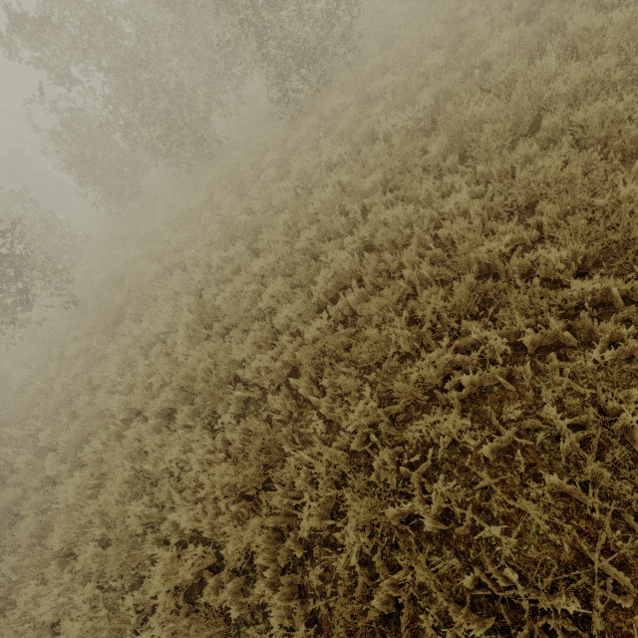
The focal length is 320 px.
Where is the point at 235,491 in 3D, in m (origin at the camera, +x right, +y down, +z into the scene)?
(-1.13, 2.35, 4.33)

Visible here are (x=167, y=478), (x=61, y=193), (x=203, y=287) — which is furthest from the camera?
(x=61, y=193)

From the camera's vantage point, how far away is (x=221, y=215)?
867 cm

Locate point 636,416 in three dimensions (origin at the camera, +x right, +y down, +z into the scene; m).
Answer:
(2.72, 0.83, 2.73)

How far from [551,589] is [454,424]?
1399mm

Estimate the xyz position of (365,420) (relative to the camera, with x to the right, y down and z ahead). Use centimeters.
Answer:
(57, 124, 391)

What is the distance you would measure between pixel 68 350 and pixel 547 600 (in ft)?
37.6

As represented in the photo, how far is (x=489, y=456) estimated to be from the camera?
3.07 m

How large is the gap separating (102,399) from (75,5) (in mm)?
10793

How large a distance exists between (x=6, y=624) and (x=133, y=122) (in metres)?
13.1

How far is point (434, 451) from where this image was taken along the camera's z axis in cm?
352

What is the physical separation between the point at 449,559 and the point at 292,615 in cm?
160

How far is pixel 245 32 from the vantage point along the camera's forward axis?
8.22 m

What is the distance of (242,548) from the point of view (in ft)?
12.5

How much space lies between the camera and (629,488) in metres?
2.37

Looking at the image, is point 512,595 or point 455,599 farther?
point 455,599

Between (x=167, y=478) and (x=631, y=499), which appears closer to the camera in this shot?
(x=631, y=499)

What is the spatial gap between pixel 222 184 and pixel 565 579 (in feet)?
38.4

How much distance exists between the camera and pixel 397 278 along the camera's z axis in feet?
15.8

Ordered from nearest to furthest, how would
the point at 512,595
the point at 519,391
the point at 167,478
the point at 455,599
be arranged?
the point at 512,595 → the point at 455,599 → the point at 519,391 → the point at 167,478

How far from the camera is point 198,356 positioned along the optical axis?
6.05 m

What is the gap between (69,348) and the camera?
981 centimetres
